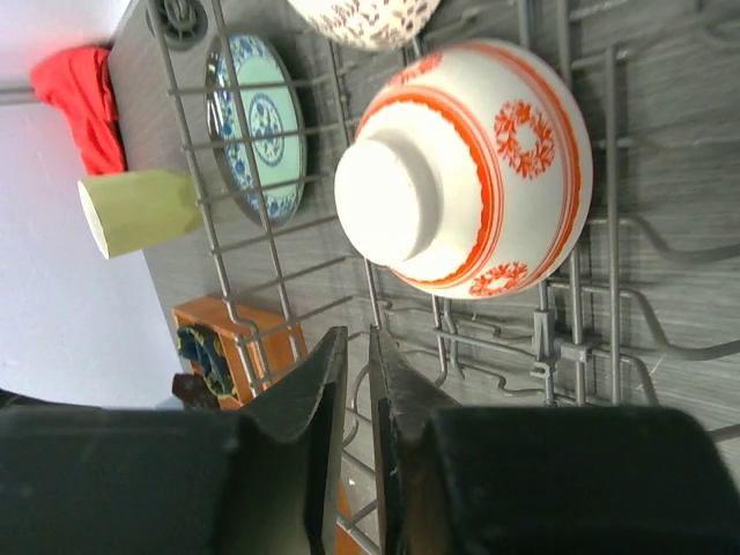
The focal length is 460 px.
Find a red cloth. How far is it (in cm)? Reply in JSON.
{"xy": [71, 80], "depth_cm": 65.6}
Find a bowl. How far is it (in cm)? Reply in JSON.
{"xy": [464, 179], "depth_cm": 15.3}
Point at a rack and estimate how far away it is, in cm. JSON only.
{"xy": [582, 364], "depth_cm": 20.3}
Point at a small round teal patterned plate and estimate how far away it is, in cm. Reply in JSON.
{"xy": [271, 109], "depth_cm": 33.5}
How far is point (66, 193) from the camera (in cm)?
81.2
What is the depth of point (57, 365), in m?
0.83
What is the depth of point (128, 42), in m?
0.55
